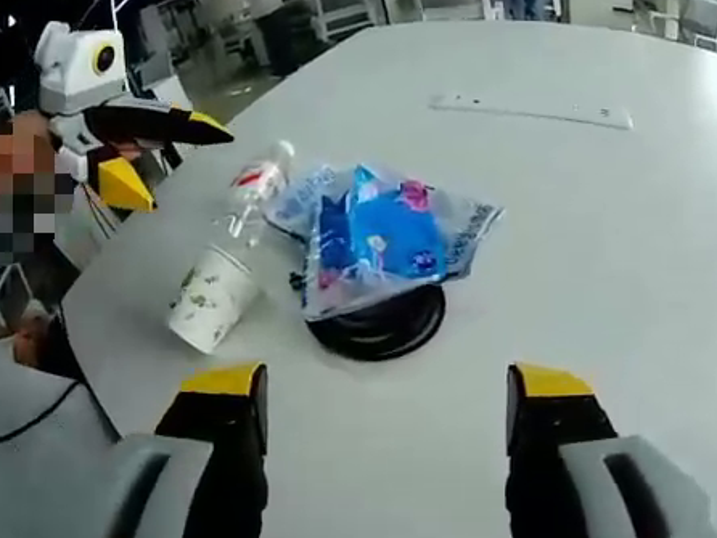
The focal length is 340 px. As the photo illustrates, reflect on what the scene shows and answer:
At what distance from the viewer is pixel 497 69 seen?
1.612 ft

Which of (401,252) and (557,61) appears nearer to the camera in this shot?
(401,252)

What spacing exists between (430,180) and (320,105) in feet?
1.073

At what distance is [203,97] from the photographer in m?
3.753

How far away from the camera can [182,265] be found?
1.238ft

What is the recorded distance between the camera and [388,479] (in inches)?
7.43

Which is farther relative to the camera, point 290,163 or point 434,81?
point 434,81

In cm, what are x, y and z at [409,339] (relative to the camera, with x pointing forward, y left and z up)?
(24.1, -3.6, -5.2)

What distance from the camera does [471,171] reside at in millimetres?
343

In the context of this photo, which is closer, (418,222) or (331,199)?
(418,222)

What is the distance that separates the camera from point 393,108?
1.577 feet

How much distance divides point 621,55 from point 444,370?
2.406 feet

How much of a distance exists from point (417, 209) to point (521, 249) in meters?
0.098

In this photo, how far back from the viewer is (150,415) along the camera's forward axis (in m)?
0.257

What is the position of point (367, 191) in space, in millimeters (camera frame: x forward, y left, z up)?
(292, -8, 67)

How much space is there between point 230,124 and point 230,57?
451.6 centimetres

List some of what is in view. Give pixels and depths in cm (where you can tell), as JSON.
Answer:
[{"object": "white power strip", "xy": [534, 114], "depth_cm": 37.9}, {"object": "large white meeting table", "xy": [684, 241]}]

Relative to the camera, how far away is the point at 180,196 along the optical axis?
1.617ft
